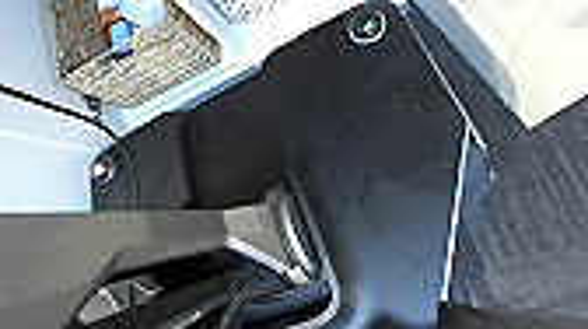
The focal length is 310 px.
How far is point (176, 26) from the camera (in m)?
0.612
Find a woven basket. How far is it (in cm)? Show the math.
Position in the image: (173, 50)
Edges: (57, 54), (218, 54)
Size in pixels = 218 - 57 = 161 px
True size ≈ 37.1 cm
Distance = focal length * true size / size in pixels = 310 * 37.1 / 161 = 71.4 cm
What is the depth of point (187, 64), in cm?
73.0
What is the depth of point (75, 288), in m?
0.143
